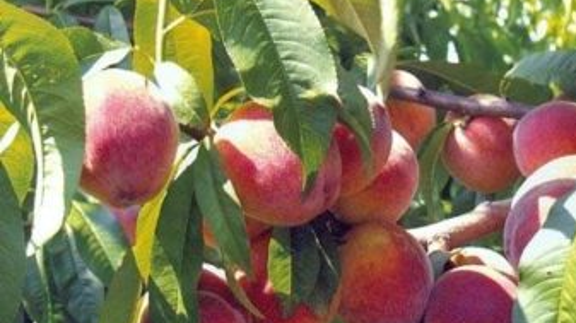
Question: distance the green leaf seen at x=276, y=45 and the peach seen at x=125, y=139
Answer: Looks like 9.1 cm.

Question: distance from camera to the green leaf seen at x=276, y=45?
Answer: 126.0 cm, roughly.

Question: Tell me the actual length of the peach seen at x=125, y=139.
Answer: Maybe 6.9 cm.

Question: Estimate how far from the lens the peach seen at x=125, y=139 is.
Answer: The depth is 127.1 cm.

